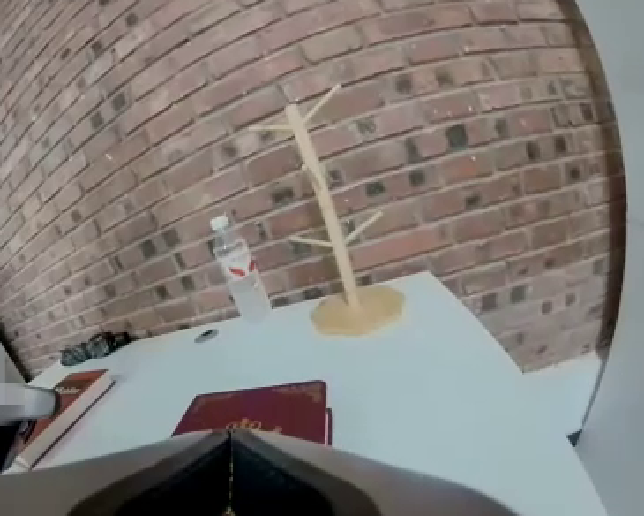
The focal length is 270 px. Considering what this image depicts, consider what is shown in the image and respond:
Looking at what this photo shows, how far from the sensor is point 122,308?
1.959ft

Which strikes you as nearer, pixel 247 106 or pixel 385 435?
pixel 385 435

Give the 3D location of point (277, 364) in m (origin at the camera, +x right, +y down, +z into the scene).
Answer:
(-0.059, 0.156, 0.370)

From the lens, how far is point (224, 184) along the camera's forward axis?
529 mm

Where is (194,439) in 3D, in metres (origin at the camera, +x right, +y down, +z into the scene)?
(-0.044, 0.069, 0.078)

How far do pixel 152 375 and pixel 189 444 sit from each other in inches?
18.05

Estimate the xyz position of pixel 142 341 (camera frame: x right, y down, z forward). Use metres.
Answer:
(-0.485, 0.226, 0.591)

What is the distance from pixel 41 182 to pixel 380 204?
35.43 inches

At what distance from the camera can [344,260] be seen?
1.420ft

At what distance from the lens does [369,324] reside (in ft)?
1.31

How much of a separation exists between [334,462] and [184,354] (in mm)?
494

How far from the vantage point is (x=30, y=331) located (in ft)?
2.03

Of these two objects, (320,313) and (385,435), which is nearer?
(385,435)

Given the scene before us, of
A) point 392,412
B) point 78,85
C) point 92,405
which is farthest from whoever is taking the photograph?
point 78,85

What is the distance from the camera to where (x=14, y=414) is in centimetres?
7.5

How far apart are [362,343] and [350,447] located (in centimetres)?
16.8

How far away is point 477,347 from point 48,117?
1.03 m

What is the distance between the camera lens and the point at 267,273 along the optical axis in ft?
1.91

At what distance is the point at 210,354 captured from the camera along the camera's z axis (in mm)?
444

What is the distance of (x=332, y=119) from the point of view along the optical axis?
1.660 feet

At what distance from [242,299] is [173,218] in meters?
0.25

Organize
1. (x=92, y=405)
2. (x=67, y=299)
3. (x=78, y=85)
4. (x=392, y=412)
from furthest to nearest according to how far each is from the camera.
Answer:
1. (x=67, y=299)
2. (x=78, y=85)
3. (x=92, y=405)
4. (x=392, y=412)
